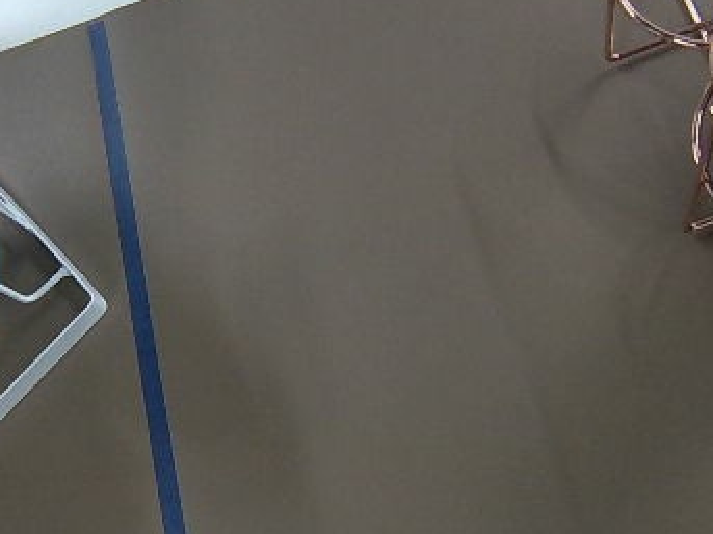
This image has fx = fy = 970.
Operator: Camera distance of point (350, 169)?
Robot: 0.462 metres.
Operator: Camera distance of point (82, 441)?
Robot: 0.449 metres.
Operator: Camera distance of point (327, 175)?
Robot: 0.464 metres.
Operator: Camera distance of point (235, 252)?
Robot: 0.462 metres.
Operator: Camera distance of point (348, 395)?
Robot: 0.427 metres.
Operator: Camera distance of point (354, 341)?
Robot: 0.435 metres.
